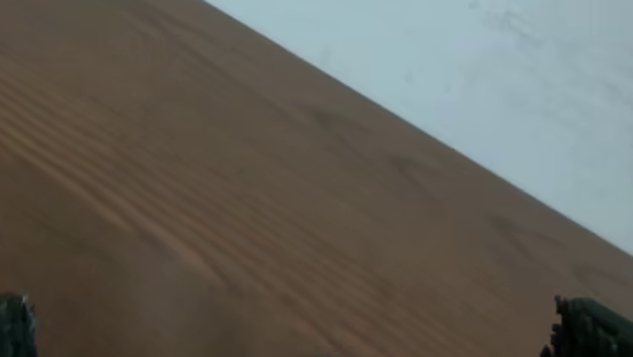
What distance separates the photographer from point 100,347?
260 millimetres

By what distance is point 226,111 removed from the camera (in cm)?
46.1

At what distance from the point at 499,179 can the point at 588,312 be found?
1.875 feet

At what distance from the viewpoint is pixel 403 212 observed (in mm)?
480

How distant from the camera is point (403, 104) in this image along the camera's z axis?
2.043 feet

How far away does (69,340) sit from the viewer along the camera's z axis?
0.255 metres

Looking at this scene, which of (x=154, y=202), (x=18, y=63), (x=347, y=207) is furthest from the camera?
(x=347, y=207)

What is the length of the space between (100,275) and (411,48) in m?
0.413

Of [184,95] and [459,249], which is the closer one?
[184,95]

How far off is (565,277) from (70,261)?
438 millimetres

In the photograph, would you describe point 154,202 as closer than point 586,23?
Yes

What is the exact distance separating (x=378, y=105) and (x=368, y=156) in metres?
0.118

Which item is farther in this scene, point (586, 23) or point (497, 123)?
point (497, 123)

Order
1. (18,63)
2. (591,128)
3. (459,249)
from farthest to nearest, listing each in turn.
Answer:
(591,128)
(459,249)
(18,63)

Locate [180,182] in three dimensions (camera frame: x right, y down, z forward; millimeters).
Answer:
(-89, 2, 369)

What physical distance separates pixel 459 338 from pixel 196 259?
187mm

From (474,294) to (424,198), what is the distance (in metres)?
0.105

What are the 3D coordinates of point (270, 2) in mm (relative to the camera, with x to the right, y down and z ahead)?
(-50, -188, 594)

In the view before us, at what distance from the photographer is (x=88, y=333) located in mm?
262

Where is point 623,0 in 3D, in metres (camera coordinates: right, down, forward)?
(0.289, -0.168, 0.533)

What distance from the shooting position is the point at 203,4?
0.597 metres

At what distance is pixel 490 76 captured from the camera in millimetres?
590

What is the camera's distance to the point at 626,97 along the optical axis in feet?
1.892
